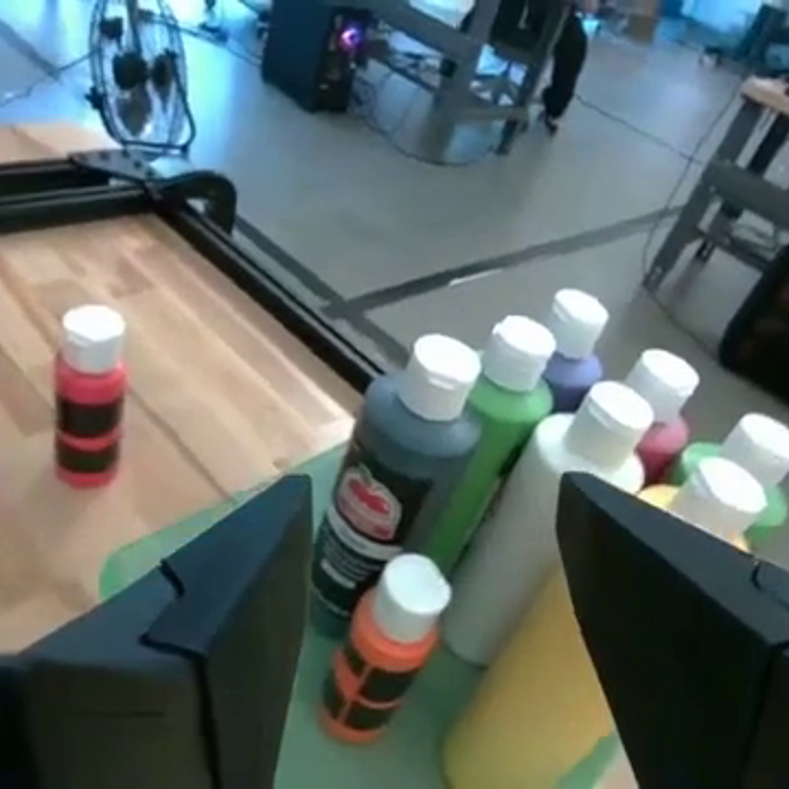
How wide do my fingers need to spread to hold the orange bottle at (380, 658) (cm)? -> 3.1 centimeters
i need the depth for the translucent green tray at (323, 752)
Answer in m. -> 0.312 meters
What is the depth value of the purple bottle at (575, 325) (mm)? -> 333 millimeters
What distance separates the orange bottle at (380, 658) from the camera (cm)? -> 27.4 centimeters
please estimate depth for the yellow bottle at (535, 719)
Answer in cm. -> 26.4 centimeters
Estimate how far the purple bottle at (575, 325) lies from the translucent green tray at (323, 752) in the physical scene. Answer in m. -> 0.223 meters
